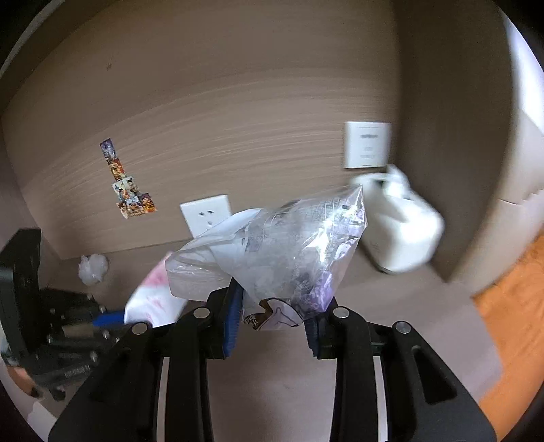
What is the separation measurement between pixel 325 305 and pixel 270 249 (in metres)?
0.033

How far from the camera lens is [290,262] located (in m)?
0.083

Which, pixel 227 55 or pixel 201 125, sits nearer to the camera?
pixel 227 55

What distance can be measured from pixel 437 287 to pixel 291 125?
0.342 m

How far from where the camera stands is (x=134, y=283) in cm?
32.2

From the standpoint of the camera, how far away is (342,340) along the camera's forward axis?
65mm

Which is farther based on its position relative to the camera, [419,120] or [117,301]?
[117,301]

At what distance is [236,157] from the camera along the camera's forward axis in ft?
1.044

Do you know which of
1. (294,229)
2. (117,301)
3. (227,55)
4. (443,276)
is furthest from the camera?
(117,301)

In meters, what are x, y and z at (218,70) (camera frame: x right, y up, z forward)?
(-0.075, 0.217, 0.232)

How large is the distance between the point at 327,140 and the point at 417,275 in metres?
0.263

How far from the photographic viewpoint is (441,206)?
0.238m

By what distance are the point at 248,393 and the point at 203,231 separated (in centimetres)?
29.2

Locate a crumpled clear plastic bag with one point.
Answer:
(288, 248)

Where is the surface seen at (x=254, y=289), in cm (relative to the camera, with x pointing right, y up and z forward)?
(-0.7, -2.9, 8.8)

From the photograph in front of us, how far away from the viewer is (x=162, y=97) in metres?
0.240

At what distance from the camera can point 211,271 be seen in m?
0.109

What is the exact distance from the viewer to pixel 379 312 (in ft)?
0.770
